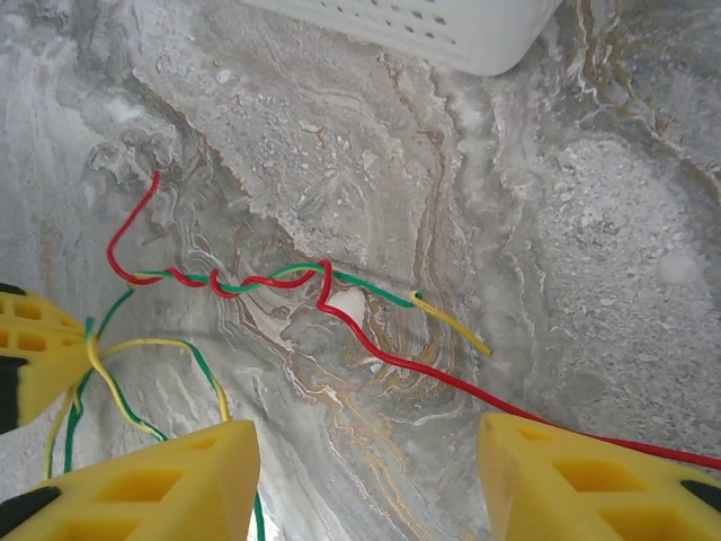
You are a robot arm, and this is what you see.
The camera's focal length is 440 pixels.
Input: From where this photo was taken, how far away is the marble table seen at x=587, y=227?
A) 10 inches
B) 5 inches
C) 7 inches
Output: C)
Input: Distance of the surface at x=528, y=82 from the lens?
A) 4 inches
B) 16 inches
C) 8 inches
Output: C)
Input: Find out if the surface at x=138, y=201 is farther than 6 inches from the camera
A) No
B) Yes
Output: B)
Input: How far from the camera would you say the surface at x=30, y=104 is?
A) 28 inches
B) 13 inches
Output: B)
Input: I'd like the distance from the camera to the surface at x=366, y=440.
A) 7 inches
B) 5 inches
Output: A)
Input: What's the distance from my viewpoint to the surface at x=393, y=239?
A) 8 inches
B) 14 inches
Output: A)
